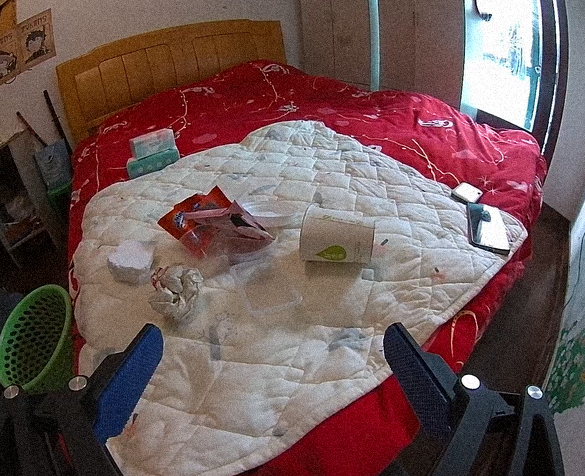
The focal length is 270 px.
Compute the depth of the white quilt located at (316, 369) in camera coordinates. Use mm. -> 237 millimeters
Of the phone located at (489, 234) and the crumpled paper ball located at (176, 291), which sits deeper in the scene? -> the phone
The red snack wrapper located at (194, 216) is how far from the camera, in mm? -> 302 millimeters
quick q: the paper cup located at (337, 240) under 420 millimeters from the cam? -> yes
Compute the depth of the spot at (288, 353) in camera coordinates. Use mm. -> 253 millimeters
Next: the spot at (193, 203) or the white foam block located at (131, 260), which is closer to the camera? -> the white foam block located at (131, 260)
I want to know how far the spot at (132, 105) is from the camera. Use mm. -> 1422 millimeters
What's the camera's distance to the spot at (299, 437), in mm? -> 174 millimeters
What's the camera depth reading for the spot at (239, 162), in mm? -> 646 millimeters
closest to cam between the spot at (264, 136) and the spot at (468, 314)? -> the spot at (468, 314)
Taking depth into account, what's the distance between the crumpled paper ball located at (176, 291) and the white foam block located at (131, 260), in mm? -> 105 millimeters
